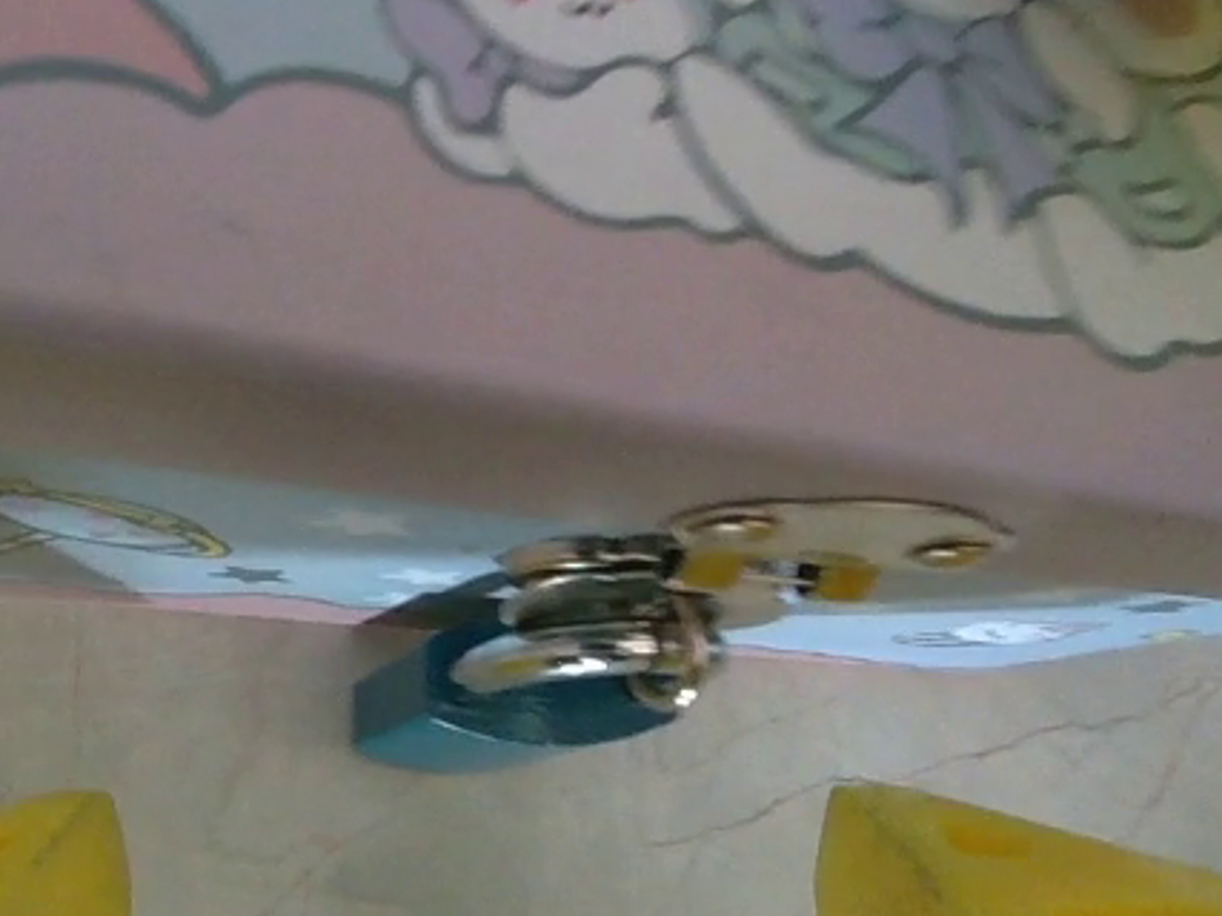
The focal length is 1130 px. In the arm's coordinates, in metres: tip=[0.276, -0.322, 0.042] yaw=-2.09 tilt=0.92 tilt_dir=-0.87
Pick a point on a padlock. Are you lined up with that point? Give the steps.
Padlock: at (507, 694)
Spot straight below the gripper: (375, 856)
Gap right in the picture ~ 0.001 m
Gap up in the picture ~ 0.012 m
Picture right, in the arm's axes = (cos(yaw), sin(yaw)) = (cos(-2.09), sin(-2.09)) = (-0.496, -0.868)
Picture up, in the arm's axes = (-sin(yaw), cos(yaw)) = (0.868, -0.496)
Move = gap right * picture right + gap up * picture up = 0.001 * (-0.496, -0.868) + 0.012 * (0.868, -0.496) = (0.010, -0.007) m
Target = tip + move = (0.276, -0.322) + (0.010, -0.007) = (0.286, -0.329) m
Distance to move = sqrt(0.010**2 + (-0.007)**2) = 0.012 m
Lined up (within 0.02 m)? 0.012 < 0.02, so yes
